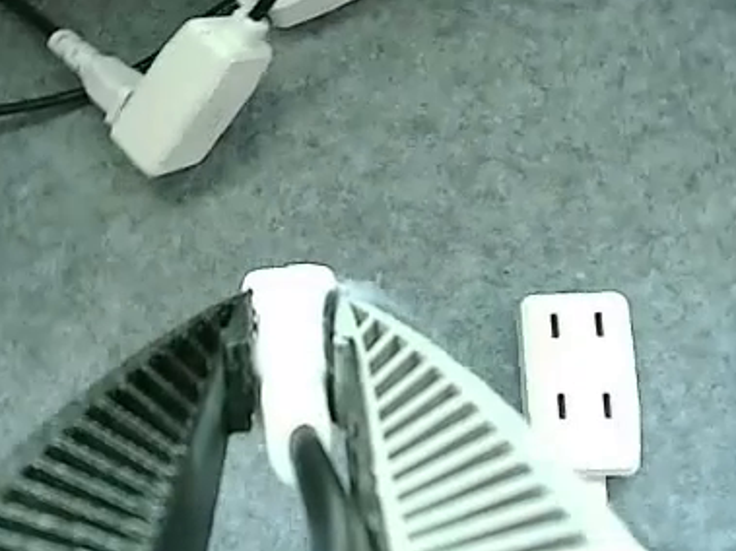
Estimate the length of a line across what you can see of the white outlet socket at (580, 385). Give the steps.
True size ≈ 3.0 cm
Edges: (523, 390), (637, 382)
Size in the image = √((637 - 523)² + (390 - 382)²) = 114 px
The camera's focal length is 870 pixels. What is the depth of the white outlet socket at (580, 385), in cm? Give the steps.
Distance from the camera = focal length × true size / size in the image = 870 × 3.0 / 114 = 22.9 cm
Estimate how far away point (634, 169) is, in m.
0.27
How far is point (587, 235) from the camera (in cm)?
26.8
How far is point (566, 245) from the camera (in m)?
0.27
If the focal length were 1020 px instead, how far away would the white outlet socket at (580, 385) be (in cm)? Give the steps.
Distance from the camera = focal length × true size / size in the image = 1020 × 3.0 / 114 = 26.8 cm
